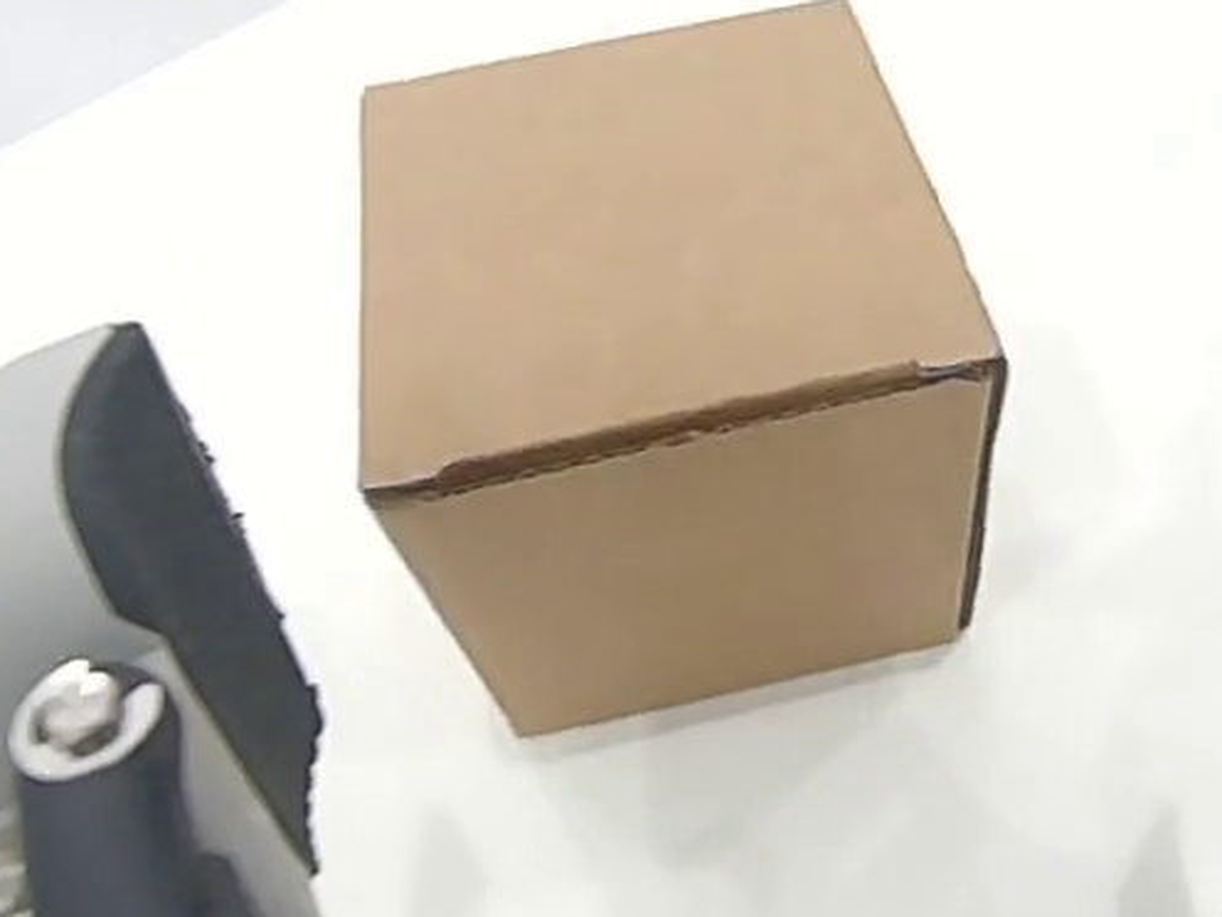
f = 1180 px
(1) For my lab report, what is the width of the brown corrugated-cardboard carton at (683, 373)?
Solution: 80mm.
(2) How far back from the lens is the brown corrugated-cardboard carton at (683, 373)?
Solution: 147mm.
